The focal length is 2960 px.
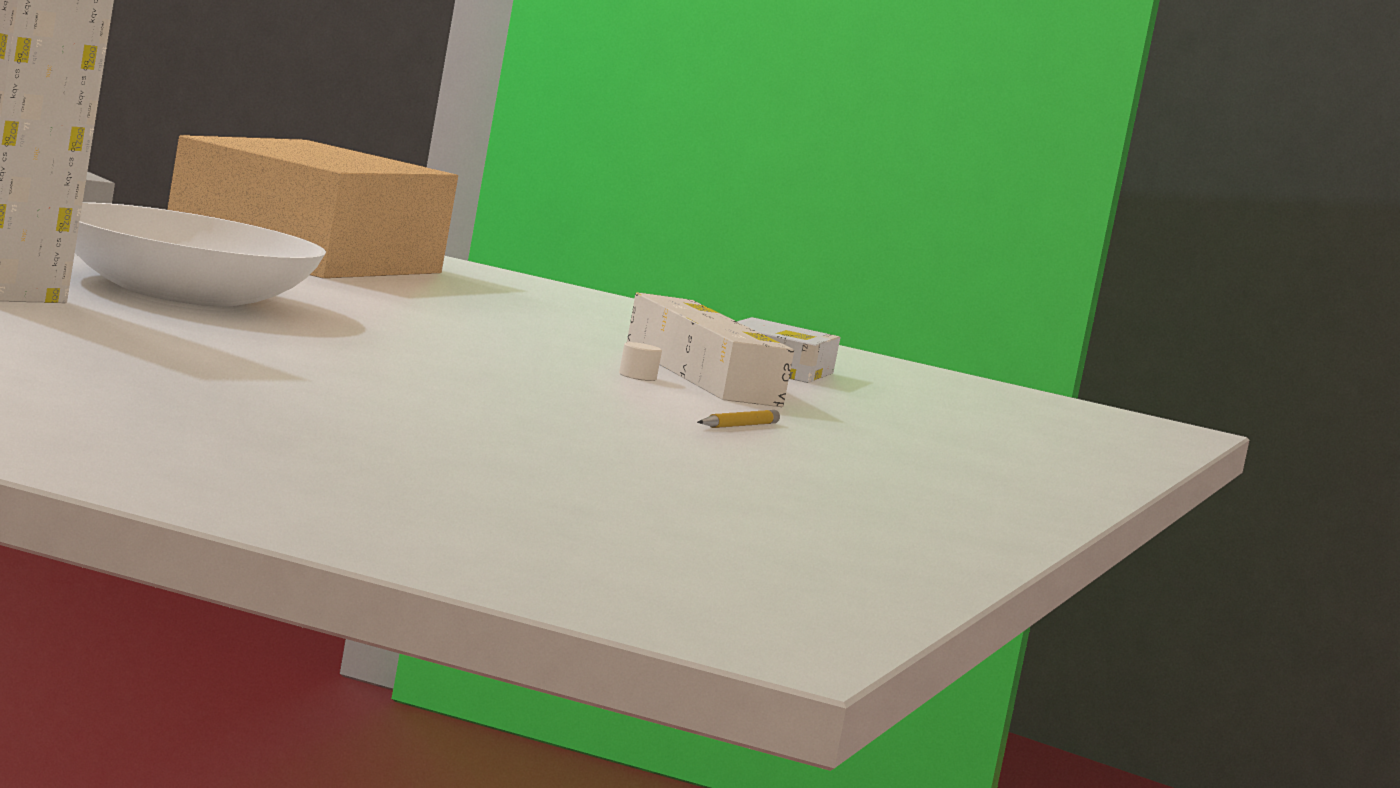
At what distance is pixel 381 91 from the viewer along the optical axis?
16.747ft

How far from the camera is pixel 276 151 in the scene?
2.289 metres

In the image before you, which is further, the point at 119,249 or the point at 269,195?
the point at 269,195

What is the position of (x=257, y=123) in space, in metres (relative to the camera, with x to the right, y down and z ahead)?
(-0.788, -0.482, 5.265)

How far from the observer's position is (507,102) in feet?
12.651

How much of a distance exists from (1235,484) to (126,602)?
5.249 feet

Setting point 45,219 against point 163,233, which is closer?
point 45,219

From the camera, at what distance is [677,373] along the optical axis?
2.072m

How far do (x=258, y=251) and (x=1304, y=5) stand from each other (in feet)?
7.954

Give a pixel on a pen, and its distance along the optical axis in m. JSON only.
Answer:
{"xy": [741, 418], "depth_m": 1.891}

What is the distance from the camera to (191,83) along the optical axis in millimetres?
5352

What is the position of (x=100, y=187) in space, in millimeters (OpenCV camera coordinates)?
(-437, -151, 2156)

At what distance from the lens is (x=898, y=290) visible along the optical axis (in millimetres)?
3708

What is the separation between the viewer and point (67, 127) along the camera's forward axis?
185.2 cm

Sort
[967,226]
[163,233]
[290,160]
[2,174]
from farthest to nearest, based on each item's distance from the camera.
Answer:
[967,226] → [290,160] → [163,233] → [2,174]

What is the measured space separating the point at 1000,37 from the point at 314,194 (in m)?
1.586

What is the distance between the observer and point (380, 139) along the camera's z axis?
510.8cm

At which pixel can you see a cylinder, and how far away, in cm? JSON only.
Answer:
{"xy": [640, 361], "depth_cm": 201.3}

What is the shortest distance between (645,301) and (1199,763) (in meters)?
2.347
